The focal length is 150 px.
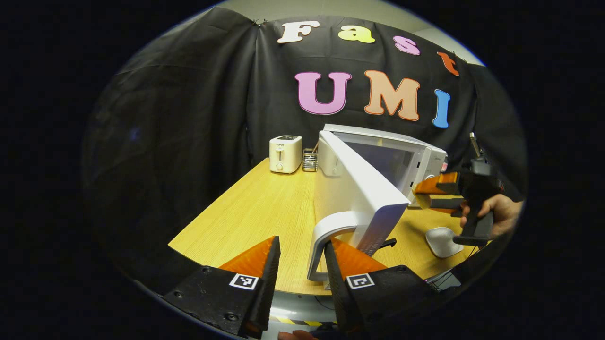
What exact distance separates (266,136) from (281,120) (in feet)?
0.480

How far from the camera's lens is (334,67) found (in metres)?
0.645

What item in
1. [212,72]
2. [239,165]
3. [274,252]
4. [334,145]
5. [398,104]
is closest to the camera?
[274,252]

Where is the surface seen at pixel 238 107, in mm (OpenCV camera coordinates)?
(-365, -430, 737)

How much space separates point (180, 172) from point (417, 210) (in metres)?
0.945

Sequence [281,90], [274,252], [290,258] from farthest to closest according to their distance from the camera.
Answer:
[281,90]
[290,258]
[274,252]

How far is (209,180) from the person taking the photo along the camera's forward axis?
2.117ft

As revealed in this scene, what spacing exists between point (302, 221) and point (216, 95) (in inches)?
28.50

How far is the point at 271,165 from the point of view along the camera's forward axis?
698 mm

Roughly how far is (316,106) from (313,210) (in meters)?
0.659

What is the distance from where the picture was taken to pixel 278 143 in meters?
0.645

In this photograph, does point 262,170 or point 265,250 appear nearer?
point 265,250

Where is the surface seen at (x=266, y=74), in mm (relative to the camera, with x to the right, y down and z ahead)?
(-218, -684, 721)

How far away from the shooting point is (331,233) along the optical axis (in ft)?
0.389

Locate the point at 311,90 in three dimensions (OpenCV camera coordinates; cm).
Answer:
(5.5, -53.8, 74.9)

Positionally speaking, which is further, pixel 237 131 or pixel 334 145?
pixel 237 131

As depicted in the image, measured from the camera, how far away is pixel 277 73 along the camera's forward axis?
71.8cm

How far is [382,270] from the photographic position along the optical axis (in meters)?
0.065

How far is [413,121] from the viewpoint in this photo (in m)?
0.665

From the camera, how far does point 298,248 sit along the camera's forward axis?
308mm

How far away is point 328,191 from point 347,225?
0.131m

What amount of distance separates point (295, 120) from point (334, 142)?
66.8 centimetres

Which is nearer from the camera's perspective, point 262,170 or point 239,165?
point 262,170
